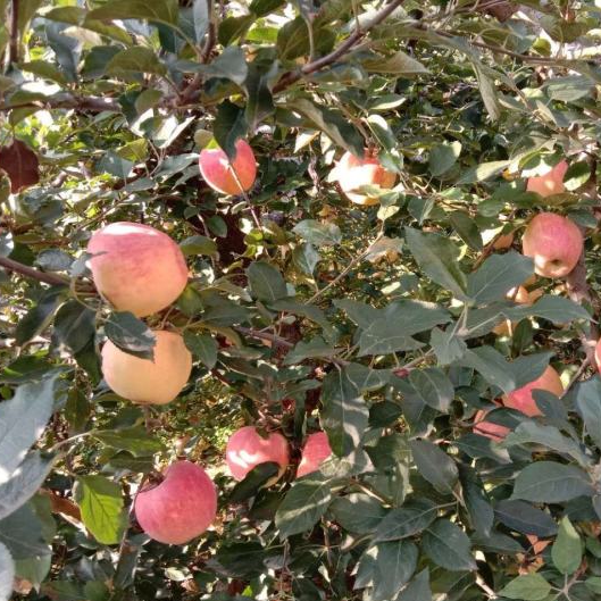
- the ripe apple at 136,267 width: 3.4 inches
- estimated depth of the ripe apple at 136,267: 31.7 inches
